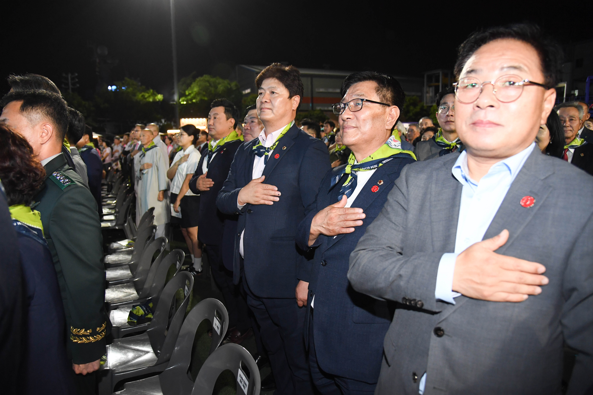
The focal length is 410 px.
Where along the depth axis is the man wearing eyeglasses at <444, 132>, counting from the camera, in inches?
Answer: About 90.5 in.
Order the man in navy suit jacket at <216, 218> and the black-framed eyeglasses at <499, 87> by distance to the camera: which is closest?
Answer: The black-framed eyeglasses is in front.
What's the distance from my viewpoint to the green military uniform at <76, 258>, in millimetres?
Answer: Depth: 1173 mm.
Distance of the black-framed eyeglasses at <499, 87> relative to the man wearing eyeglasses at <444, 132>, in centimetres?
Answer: roughly 157.5 cm
